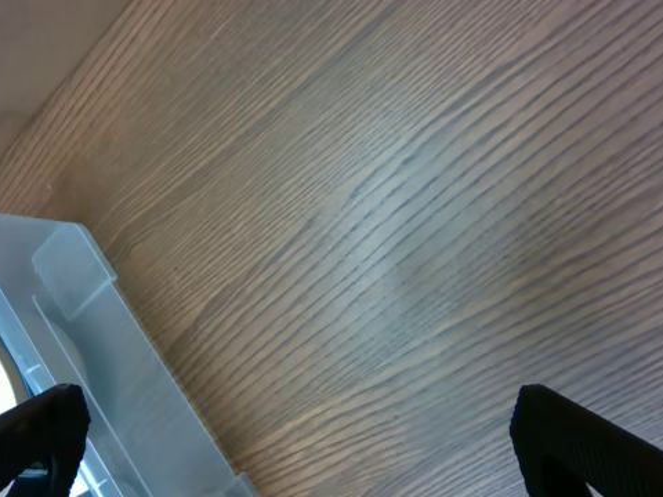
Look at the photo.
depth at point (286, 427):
359 millimetres
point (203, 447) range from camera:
379 millimetres
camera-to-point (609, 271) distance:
295 millimetres
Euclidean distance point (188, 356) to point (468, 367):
227 millimetres
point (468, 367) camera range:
320 millimetres
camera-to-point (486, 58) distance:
305 millimetres
